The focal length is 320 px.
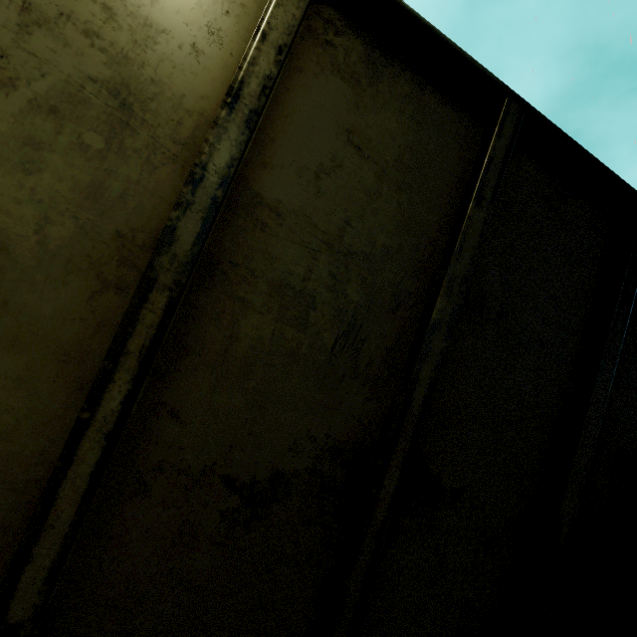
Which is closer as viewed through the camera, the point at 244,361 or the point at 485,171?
the point at 244,361

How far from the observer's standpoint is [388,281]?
1.48 m

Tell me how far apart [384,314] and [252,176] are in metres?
0.82

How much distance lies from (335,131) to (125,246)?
99 centimetres

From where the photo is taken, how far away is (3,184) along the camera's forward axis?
1047mm

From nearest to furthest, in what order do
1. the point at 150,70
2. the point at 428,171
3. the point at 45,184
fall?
the point at 45,184, the point at 150,70, the point at 428,171

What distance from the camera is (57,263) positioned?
1.09 m

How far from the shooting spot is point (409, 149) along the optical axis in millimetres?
1518

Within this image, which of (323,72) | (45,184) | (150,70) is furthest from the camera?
(323,72)

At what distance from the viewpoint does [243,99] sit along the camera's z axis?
1203mm

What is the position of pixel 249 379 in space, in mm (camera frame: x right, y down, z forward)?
(-280, 248, 1290)

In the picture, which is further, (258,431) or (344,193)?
(344,193)

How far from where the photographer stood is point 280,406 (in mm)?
1329

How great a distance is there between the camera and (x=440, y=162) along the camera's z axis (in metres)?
1.57

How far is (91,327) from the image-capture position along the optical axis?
44.2 inches

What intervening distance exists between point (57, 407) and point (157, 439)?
1.13ft

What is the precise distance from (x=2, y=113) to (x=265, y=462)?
1.53 metres

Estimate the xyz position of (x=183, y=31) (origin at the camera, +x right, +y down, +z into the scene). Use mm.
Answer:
(-514, -1094, 1214)

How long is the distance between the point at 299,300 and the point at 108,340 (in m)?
0.72

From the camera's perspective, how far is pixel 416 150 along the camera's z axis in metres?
1.53

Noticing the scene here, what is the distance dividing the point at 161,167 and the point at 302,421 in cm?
114

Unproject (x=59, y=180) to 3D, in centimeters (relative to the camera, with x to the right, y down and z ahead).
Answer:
(-89, -47, 109)

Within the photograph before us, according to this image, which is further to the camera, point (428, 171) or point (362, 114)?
point (428, 171)
